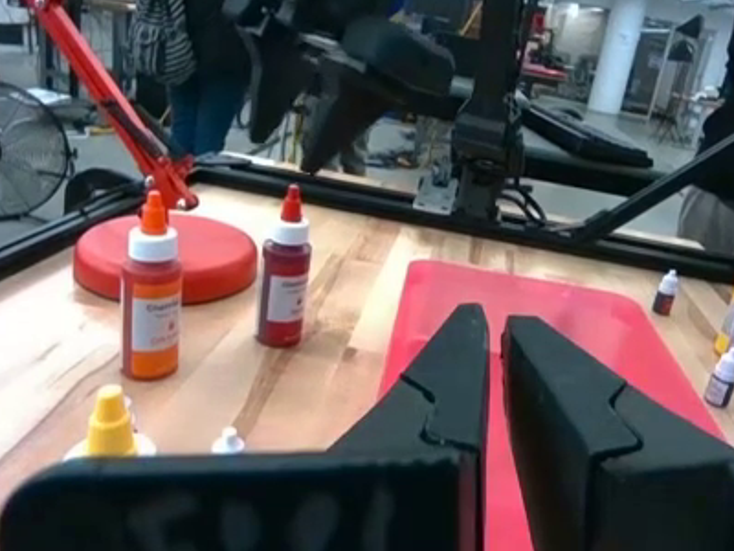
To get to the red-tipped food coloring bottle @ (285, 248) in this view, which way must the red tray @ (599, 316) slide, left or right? left
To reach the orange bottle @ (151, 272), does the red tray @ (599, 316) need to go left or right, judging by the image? left
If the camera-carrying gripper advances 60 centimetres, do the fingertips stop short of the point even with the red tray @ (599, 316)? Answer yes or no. no
